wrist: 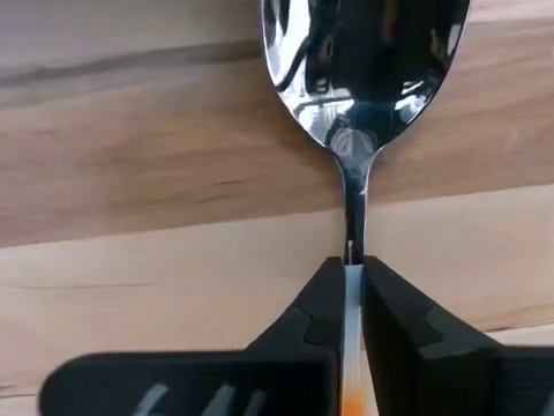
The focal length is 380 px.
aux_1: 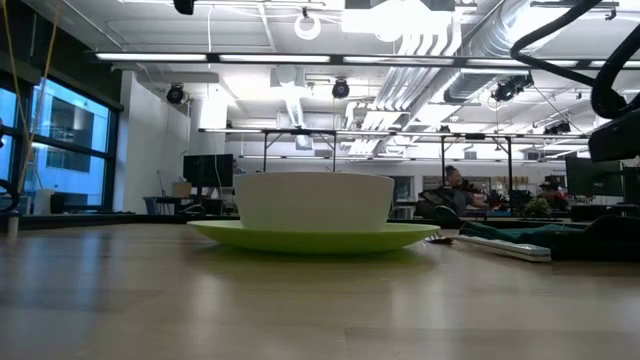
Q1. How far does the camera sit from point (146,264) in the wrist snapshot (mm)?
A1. 106 mm

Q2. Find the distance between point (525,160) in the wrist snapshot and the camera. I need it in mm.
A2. 94 mm

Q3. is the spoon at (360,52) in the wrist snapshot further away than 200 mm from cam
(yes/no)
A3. No

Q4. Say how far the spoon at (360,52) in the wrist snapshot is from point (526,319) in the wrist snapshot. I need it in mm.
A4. 103 mm

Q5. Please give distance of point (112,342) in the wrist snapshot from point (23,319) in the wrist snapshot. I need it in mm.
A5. 24 mm

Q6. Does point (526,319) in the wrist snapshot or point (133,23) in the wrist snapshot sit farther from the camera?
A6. Point (526,319) in the wrist snapshot

